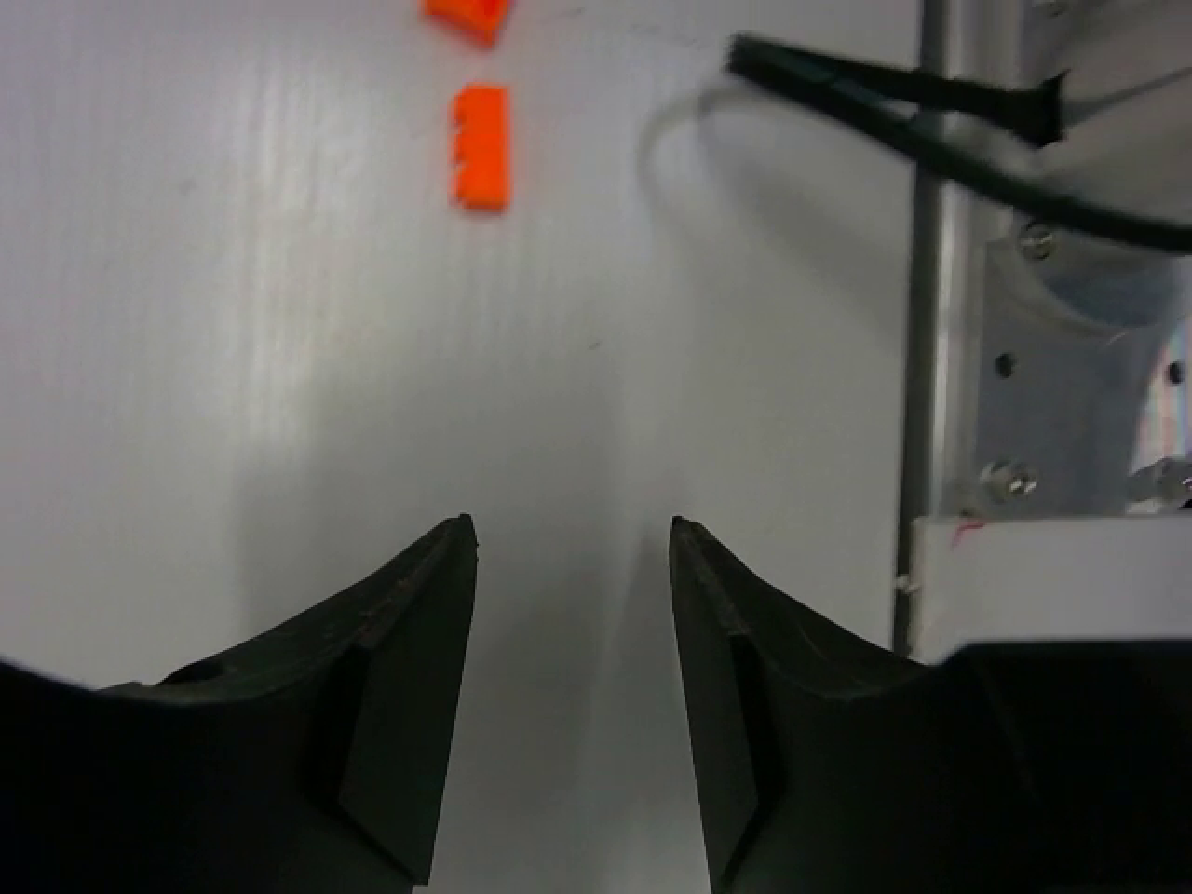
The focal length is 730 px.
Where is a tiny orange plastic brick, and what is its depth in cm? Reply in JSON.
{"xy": [481, 103], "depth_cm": 15.1}
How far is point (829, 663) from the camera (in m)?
0.075
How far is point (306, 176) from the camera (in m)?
0.148
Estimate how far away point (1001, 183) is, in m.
0.146
